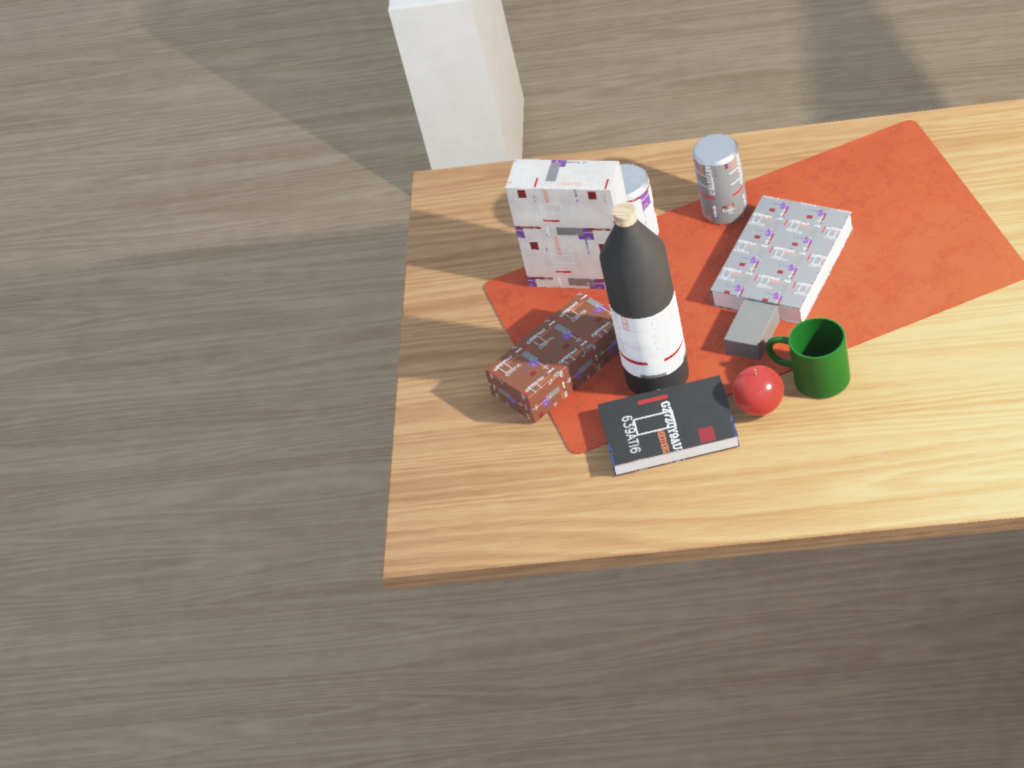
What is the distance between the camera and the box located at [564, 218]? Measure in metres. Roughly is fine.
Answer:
Approximately 3.6 m.
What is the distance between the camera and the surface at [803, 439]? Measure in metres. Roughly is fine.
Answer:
Approximately 3.4 m.
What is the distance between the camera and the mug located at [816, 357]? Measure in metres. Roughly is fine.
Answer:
Approximately 3.4 m.
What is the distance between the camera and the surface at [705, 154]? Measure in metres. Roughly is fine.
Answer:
Approximately 3.6 m.
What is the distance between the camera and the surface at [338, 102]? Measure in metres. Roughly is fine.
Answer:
Approximately 5.4 m.
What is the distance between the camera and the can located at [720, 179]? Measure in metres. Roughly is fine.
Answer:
Approximately 3.6 m.
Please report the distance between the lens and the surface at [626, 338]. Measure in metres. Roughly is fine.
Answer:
Somewhere near 3.4 m.
